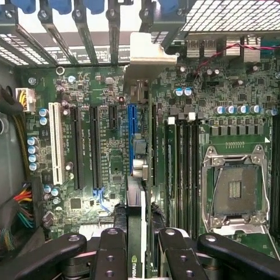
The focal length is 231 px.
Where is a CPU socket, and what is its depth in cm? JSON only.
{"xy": [233, 189], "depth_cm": 26.3}
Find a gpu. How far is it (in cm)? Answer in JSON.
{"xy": [139, 233], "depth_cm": 12.6}
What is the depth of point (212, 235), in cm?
10.2
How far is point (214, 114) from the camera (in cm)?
25.5
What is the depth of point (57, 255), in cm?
8.7
